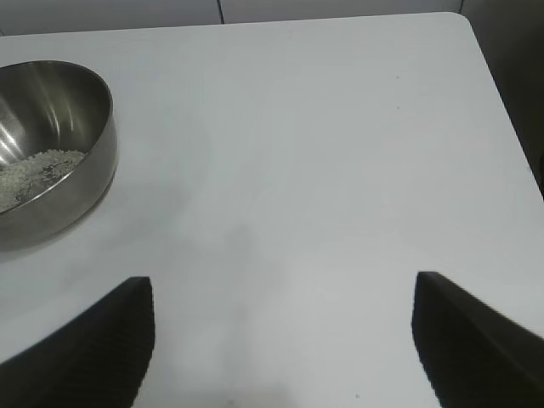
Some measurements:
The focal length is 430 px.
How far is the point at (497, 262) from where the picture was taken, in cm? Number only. 36.9
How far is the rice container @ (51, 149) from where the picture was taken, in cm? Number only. 47.1
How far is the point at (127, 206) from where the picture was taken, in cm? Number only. 42.7
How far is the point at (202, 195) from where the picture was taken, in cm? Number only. 43.2
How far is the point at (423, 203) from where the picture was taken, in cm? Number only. 41.2
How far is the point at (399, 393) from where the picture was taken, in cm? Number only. 30.6
